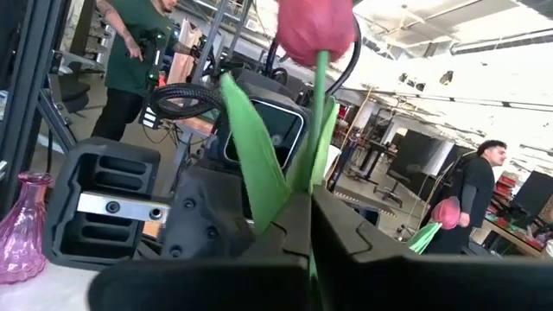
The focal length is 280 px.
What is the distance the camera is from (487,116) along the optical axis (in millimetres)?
4572

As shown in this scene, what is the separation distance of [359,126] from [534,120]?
256.0cm

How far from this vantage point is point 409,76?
5.03 metres

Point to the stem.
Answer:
(319, 99)

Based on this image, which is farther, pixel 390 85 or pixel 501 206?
pixel 390 85

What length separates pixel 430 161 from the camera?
187.00 inches

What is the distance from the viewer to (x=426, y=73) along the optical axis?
4.91 metres

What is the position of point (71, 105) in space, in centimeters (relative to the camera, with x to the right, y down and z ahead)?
(-145.0, -33.6, 198.3)

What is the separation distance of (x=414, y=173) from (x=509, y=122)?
1.59 m

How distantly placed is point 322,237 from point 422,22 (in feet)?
17.51

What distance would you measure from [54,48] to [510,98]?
5.59 meters

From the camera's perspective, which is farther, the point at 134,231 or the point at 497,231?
the point at 497,231

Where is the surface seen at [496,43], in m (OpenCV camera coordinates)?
(3.173, -1.570, 3.998)

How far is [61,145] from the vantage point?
427mm

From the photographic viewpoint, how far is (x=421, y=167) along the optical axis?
4805 mm

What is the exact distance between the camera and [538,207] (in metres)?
2.96

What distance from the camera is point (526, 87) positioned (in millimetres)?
4102

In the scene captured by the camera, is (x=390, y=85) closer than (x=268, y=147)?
No
